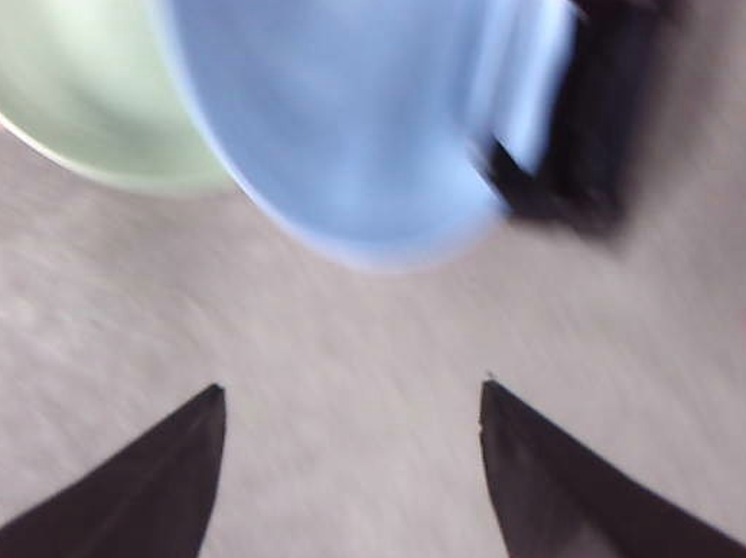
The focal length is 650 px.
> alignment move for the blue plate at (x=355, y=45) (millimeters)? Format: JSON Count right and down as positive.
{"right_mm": 2, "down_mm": -53}
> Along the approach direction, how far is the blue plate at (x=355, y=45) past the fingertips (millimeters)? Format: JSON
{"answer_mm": 184}
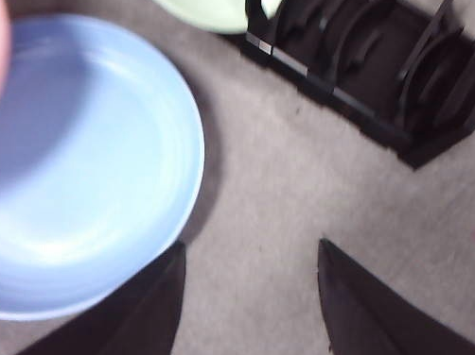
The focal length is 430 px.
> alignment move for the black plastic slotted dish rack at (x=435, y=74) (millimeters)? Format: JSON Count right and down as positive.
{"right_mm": 144, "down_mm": -9}
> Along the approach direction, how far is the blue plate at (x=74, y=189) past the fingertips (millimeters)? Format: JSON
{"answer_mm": 157}
